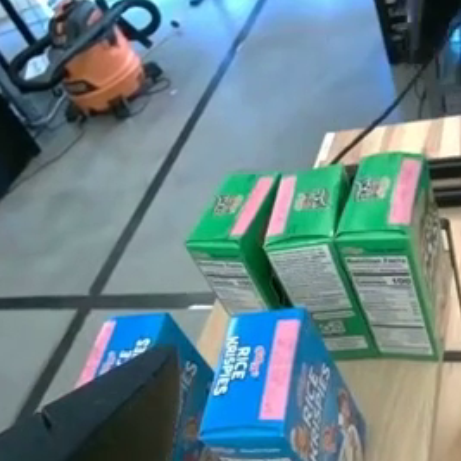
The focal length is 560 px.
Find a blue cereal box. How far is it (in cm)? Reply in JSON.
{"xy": [282, 429], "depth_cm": 24.4}
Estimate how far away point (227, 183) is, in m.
0.393
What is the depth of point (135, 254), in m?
2.325
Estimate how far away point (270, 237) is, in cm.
33.9
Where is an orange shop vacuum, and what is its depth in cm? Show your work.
Pixel: (99, 68)
Opposite edges: (86, 0), (86, 116)
Size in pixels = 116 − 0 = 116 px
Actual size ≈ 63.6 cm
Depth = focal length × actual size ÷ size in pixels = 560 × 63.6 ÷ 116 = 307.0 cm
